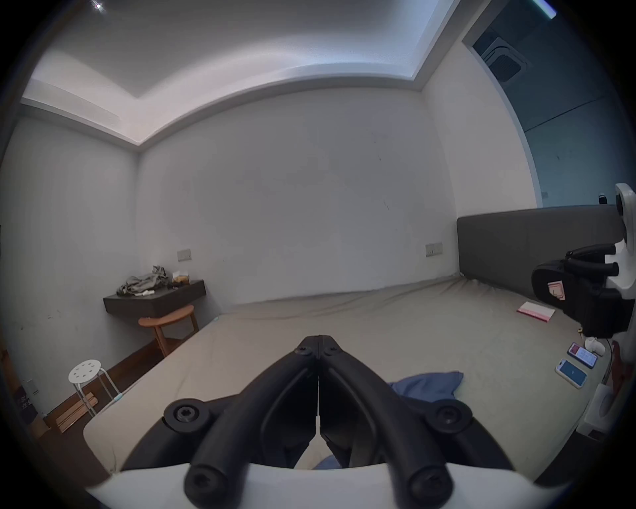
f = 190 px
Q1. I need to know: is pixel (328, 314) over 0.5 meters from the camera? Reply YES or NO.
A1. YES

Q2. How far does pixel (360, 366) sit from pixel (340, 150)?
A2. Roughly 1.56 meters.

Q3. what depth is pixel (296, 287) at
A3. 1.45 meters, roughly.

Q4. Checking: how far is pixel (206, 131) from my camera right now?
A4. Depth: 1.34 meters.

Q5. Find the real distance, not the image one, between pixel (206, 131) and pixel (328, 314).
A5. ~1.93 meters

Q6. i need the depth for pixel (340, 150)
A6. Roughly 1.34 meters from the viewpoint.

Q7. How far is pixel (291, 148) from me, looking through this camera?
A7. That's 1.35 meters.

